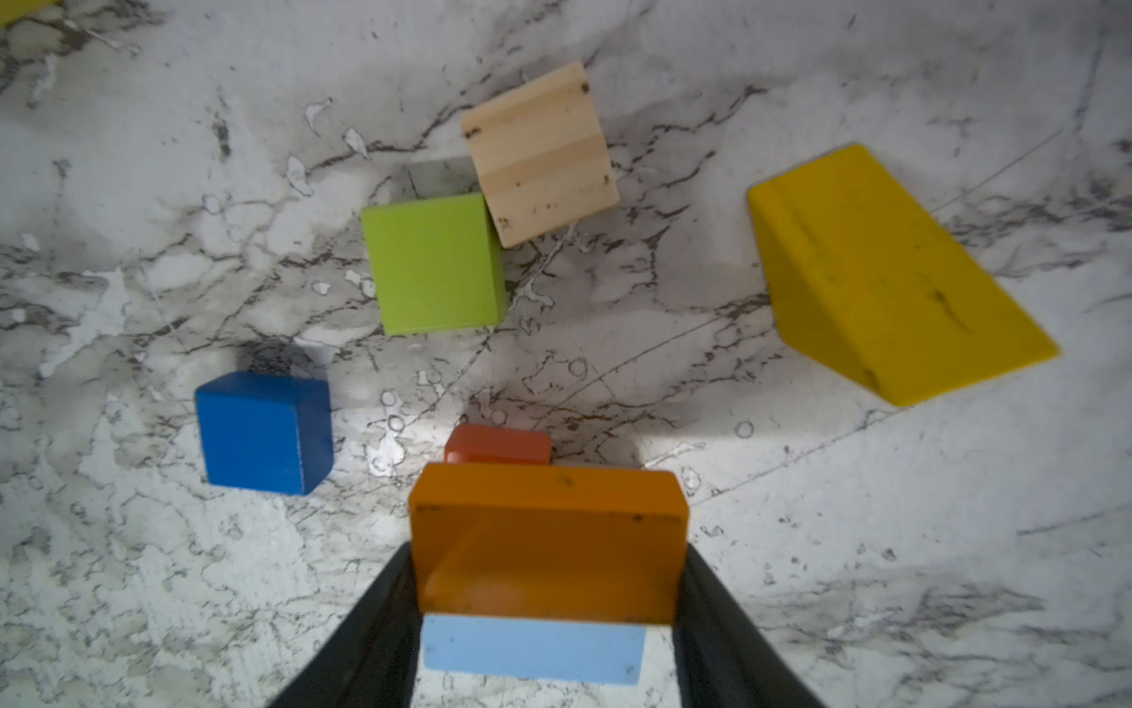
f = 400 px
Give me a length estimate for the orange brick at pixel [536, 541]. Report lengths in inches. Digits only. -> 2.3
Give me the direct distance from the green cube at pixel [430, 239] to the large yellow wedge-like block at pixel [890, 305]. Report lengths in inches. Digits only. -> 3.9
